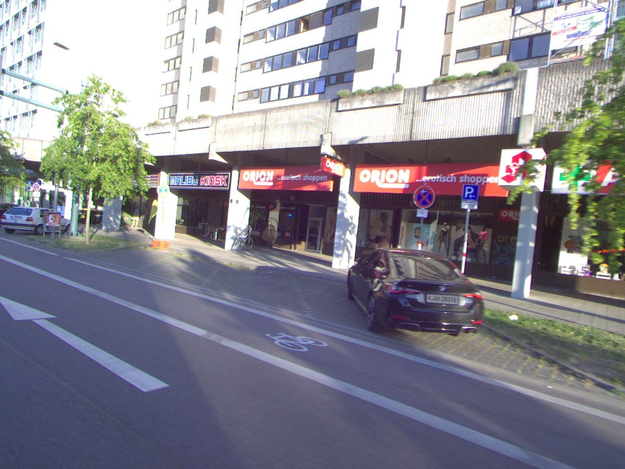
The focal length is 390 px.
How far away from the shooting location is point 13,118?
43.8 metres

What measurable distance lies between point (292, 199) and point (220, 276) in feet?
45.4

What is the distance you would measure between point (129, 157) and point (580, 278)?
2007 cm

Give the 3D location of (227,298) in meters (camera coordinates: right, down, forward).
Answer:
(-1.98, 1.43, 9.02)

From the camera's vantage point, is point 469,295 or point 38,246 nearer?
point 469,295

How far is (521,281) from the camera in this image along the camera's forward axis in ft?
40.0

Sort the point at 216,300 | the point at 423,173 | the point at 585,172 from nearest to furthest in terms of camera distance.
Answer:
1. the point at 585,172
2. the point at 216,300
3. the point at 423,173

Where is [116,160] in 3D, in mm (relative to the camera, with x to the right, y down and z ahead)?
(-8377, -3026, 16891)

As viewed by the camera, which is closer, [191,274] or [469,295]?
[469,295]

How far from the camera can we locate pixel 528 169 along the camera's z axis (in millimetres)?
6318

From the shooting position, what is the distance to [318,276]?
13.7 m

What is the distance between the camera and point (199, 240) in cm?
2699

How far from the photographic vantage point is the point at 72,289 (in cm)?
801

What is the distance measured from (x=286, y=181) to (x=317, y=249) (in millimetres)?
7658

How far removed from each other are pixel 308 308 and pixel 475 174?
27.4 feet

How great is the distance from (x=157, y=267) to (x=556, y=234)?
16294mm

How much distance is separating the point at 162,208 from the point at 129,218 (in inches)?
588

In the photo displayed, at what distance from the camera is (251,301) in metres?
8.85

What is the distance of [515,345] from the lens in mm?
6723

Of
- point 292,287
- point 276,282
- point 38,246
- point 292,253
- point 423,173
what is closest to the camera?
point 292,287

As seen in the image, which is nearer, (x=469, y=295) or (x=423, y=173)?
(x=469, y=295)

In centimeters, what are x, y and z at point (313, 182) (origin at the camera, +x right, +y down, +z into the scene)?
(6, -226, 1769)

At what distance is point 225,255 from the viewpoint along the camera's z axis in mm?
18554
